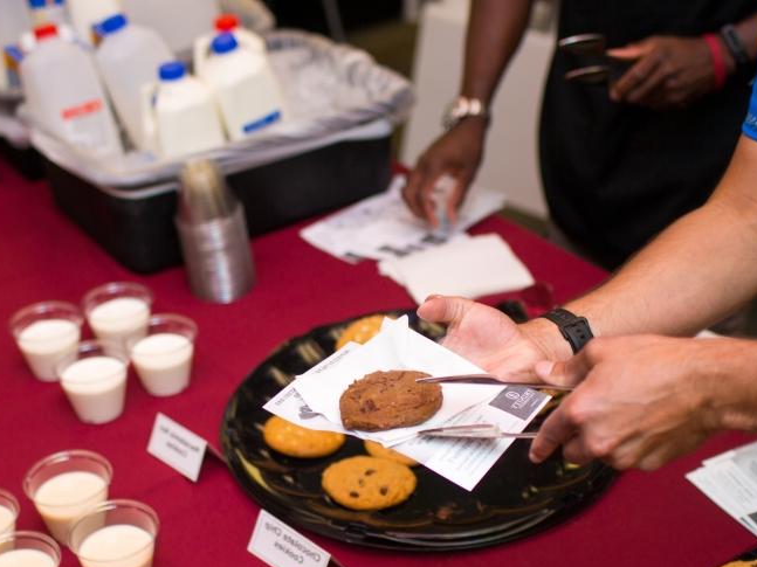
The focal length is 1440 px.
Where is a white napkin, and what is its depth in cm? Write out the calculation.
Pixel: (460, 270)
Opposite edges: (379, 272), (528, 270)
Size in pixels = √((528 - 379)² + (272 - 270)²) = 149 px
Actual size ≈ 18.5 cm
Distance = focal length · actual size / size in pixels = 1440 · 18.5 / 149 = 178.8 cm
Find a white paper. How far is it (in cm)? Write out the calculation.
Pixel: (394, 225)
Opposite edges: (305, 240), (504, 204)
Size in pixels = √((504 - 305)² + (240 - 204)²) = 202 px
Actual size ≈ 27.0 cm
Distance = focal length · actual size / size in pixels = 1440 · 27.0 / 202 = 192.5 cm
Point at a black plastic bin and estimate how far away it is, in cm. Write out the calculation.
Pixel: (254, 188)
Opposite edges: (77, 225), (390, 168)
Size in pixels = √((390 - 77)² + (225 - 168)²) = 318 px
Actual size ≈ 41.8 cm
Distance = focal length · actual size / size in pixels = 1440 · 41.8 / 318 = 189.3 cm
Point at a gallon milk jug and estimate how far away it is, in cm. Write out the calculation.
Pixel: (130, 70)
Opposite edges: (123, 14), (140, 149)
Size in pixels = √((140 - 123)² + (149 - 14)²) = 136 px
Actual size ≈ 17.8 cm
Distance = focal length · actual size / size in pixels = 1440 · 17.8 / 136 = 188.5 cm
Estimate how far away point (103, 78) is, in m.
1.931
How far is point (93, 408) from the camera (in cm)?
158.5
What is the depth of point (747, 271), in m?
1.402
